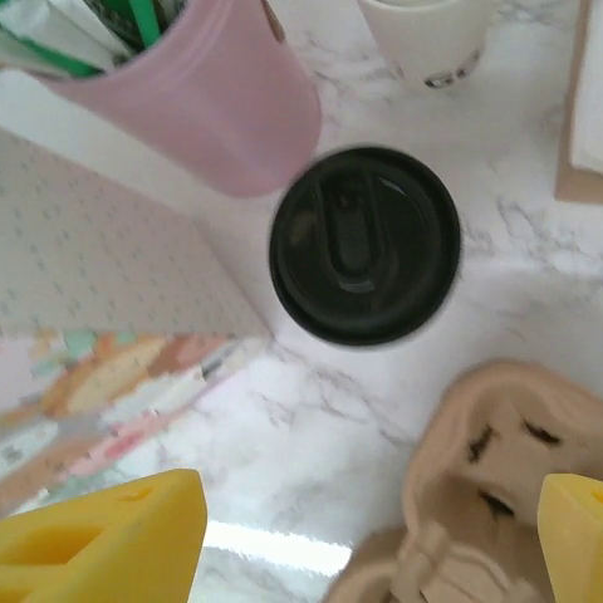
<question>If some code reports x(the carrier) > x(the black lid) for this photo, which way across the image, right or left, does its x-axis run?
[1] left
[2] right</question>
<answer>[2] right</answer>
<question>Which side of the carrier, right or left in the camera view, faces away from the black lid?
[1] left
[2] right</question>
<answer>[2] right</answer>
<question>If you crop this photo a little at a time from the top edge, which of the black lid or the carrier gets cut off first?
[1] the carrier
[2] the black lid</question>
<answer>[2] the black lid</answer>
